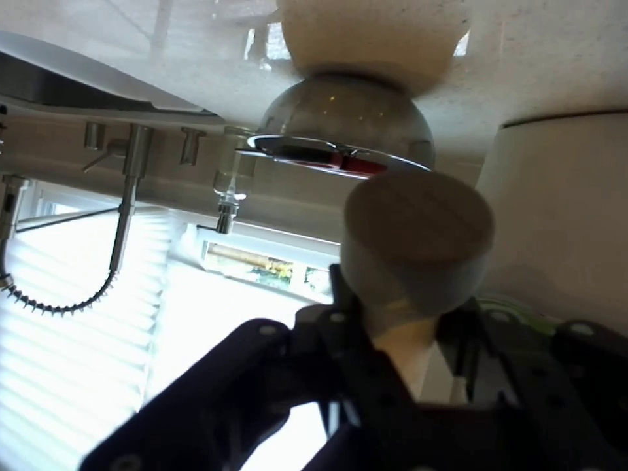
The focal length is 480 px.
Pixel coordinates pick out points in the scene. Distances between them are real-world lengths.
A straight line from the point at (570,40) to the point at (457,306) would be 271 mm long.
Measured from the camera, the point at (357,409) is 87 mm away.
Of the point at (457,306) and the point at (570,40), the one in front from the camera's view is the point at (457,306).
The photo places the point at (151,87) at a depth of 776 mm.
